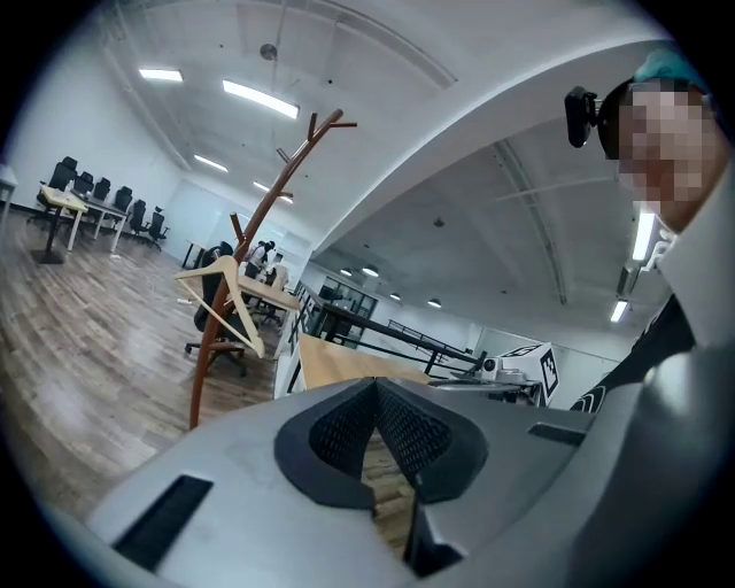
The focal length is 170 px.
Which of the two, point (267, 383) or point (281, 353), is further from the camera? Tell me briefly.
My answer is point (281, 353).

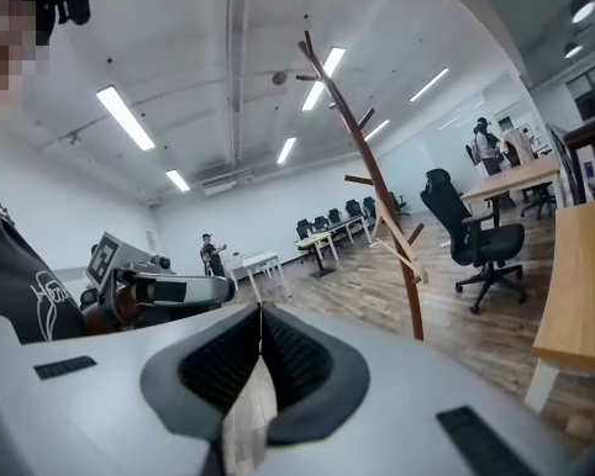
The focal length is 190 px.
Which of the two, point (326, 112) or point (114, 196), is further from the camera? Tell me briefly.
My answer is point (326, 112).

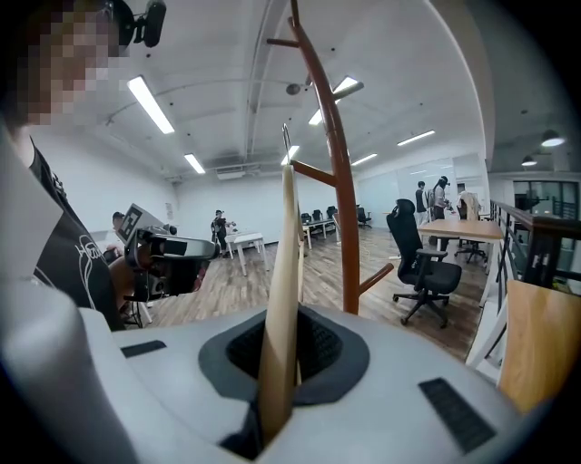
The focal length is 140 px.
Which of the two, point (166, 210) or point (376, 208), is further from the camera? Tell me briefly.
My answer is point (376, 208).

